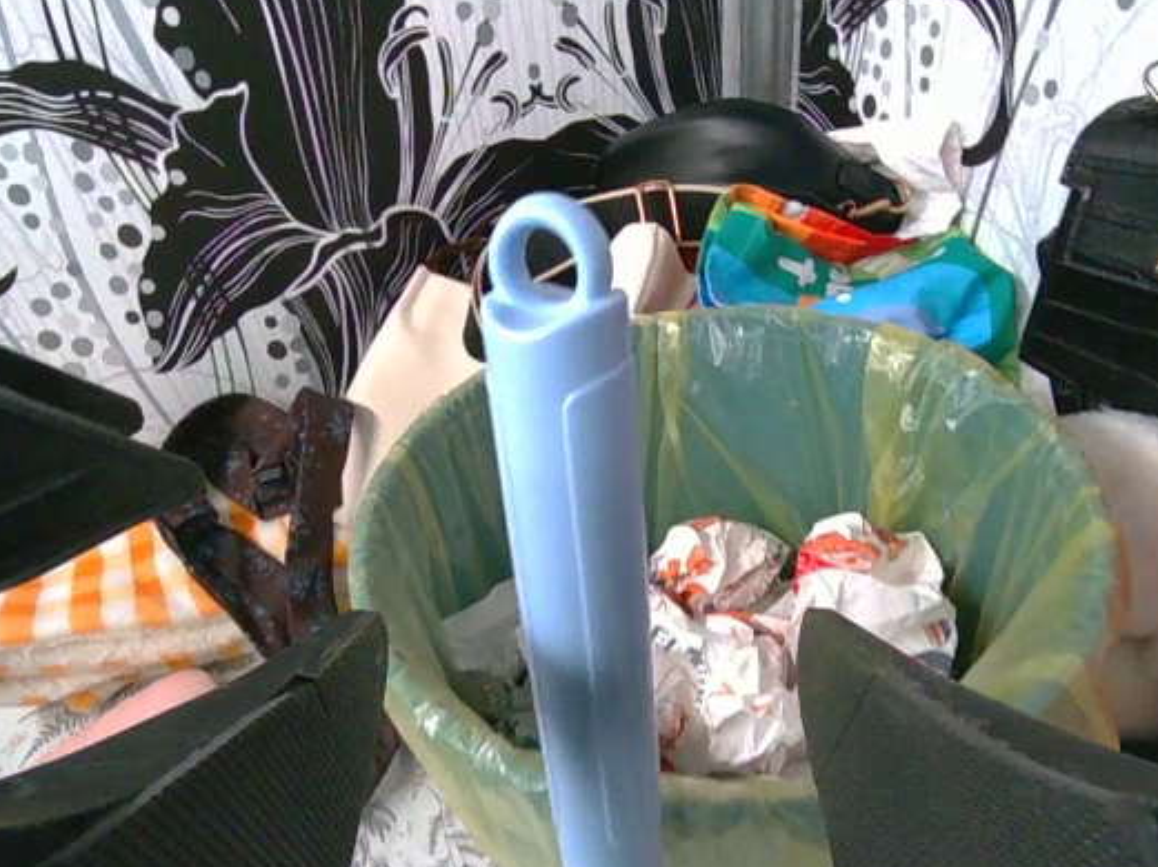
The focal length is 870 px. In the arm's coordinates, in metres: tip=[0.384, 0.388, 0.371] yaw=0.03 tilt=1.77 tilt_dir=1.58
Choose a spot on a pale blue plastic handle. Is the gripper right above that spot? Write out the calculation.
Pale blue plastic handle: at (570, 594)
Where the gripper would land: (589, 623)
Offset right in the picture ~ -0.002 m
Offset up in the picture ~ -0.004 m
Picture right, in the arm's axes = (cos(yaw), sin(yaw)) = (cos(0.03), sin(0.03)) = (1.000, 0.030)
Picture up, in the arm's axes = (-sin(yaw), cos(yaw)) = (-0.030, 1.000)
Move = offset right * picture right + offset up * picture up = -0.002 * (1.000, 0.030) + (-0.004) * (-0.030, 1.000) = (-0.002, -0.004) m
Goal = tip + move = (0.384, 0.388) + (-0.002, -0.004) = (0.382, 0.384) m
Distance to move = sqrt((-0.002)**2 + (-0.004)**2) = 0.004 m
Lined up (within 0.02 m)? 0.004 < 0.02, so yes
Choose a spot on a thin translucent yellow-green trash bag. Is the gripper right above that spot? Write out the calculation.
Thin translucent yellow-green trash bag: at (987, 527)
Where the gripper would land: (589, 623)
Offset right in the picture ~ 0.140 m
Offset up in the picture ~ 0.150 m
Picture right, in the arm's axes = (cos(yaw), sin(yaw)) = (cos(0.03), sin(0.03)) = (1.000, 0.030)
Picture up, in the arm's axes = (-sin(yaw), cos(yaw)) = (-0.030, 1.000)
Move = offset right * picture right + offset up * picture up = 0.140 * (1.000, 0.030) + 0.150 * (-0.030, 1.000) = (0.136, 0.154) m
Goal = tip + move = (0.384, 0.388) + (0.136, 0.154) = (0.520, 0.542) m
Distance to move = sqrt(0.136**2 + 0.154**2) = 0.205 m
Lined up (within 0.02 m)? 0.205 >= 0.02, so no
